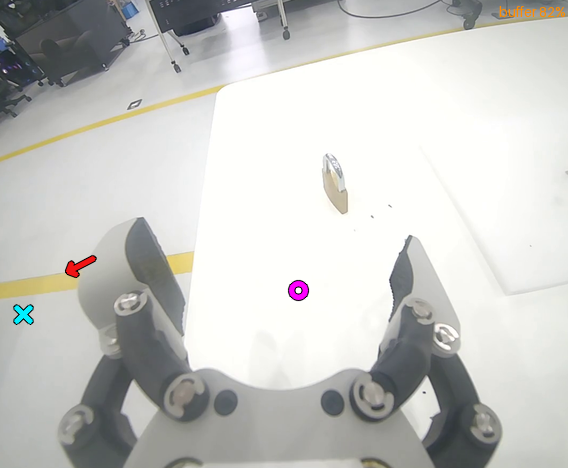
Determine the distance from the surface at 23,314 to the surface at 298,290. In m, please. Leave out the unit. 1.69
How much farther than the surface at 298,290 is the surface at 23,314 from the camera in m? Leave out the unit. 0.97
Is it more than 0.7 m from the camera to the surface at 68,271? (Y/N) Y.
